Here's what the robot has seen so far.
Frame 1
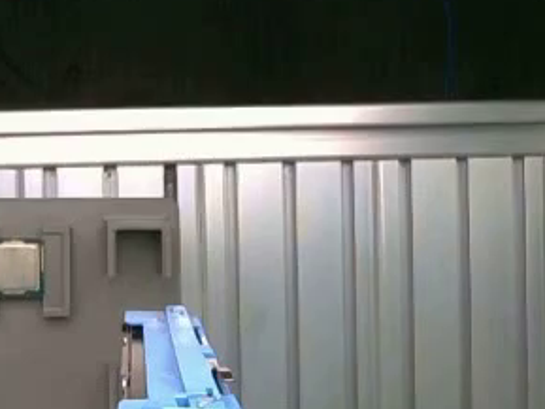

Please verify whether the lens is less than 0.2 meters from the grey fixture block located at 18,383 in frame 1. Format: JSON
{"answer": false}
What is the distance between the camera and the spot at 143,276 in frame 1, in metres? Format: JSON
{"answer_m": 0.481}
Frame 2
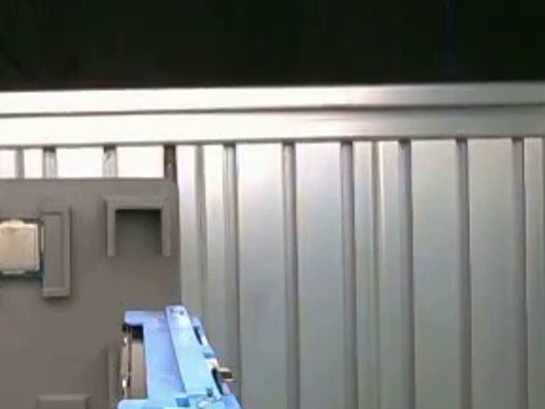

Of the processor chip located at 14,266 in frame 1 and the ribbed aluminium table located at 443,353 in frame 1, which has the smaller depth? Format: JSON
{"answer": "processor chip"}
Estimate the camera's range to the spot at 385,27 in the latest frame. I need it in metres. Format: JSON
{"answer_m": 1.404}
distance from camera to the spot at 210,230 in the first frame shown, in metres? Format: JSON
{"answer_m": 0.500}
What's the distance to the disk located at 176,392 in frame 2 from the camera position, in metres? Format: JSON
{"answer_m": 0.148}
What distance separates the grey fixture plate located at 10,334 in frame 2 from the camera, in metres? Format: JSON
{"answer_m": 0.460}
